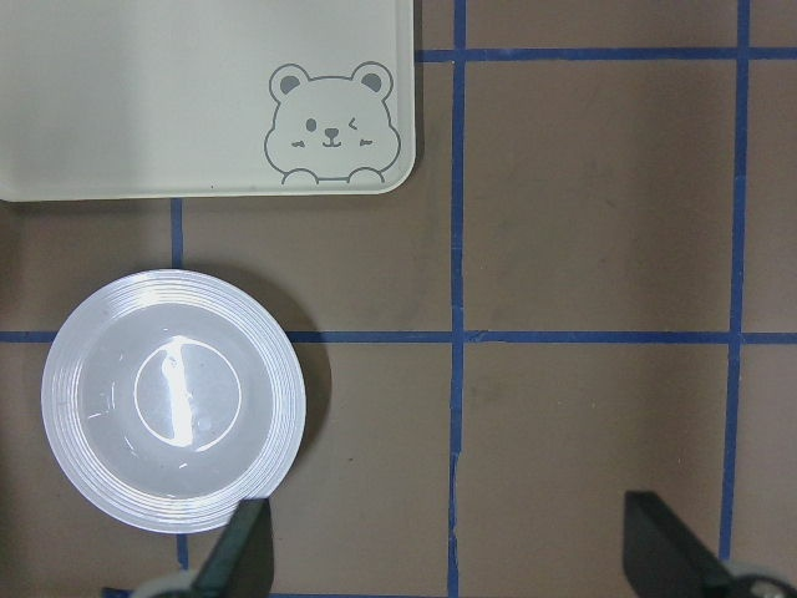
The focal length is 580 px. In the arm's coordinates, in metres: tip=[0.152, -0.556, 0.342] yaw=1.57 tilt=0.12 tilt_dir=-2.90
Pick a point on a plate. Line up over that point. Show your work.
Plate: pixel (172, 385)
Spot straight below the gripper: (428, 366)
Gap right in the image: about -0.224 m
Gap up in the image: about -0.012 m
Image right, in the arm's axes = (cos(yaw), sin(yaw)) = (cos(1.57), sin(1.57)) = (0.001, 1.000)
Image up, in the arm's axes = (-sin(yaw), cos(yaw)) = (-1.000, 0.001)
Move = gap right * image right + gap up * image up = -0.224 * (0.001, 1.000) + (-0.012) * (-1.000, 0.001) = (0.012, -0.224) m
New position = tip + move = (0.152, -0.556) + (0.012, -0.224) = (0.164, -0.780) m
Distance to move = sqrt(0.012^2 + (-0.224)^2) = 0.224 m
Lined up before the move (within 0.02 m)? 0.224 >= 0.02, so no
